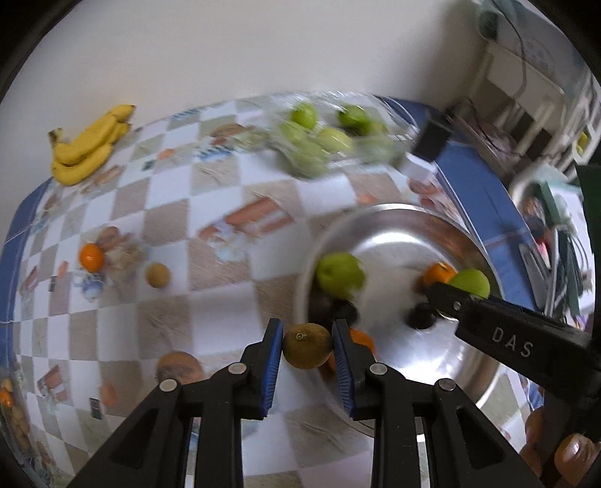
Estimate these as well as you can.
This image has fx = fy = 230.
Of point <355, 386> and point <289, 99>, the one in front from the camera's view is point <355, 386>.
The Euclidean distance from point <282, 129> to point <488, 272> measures three hundred five millimetres.
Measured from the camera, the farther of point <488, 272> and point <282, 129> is point <282, 129>.
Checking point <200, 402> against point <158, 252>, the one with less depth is point <200, 402>.
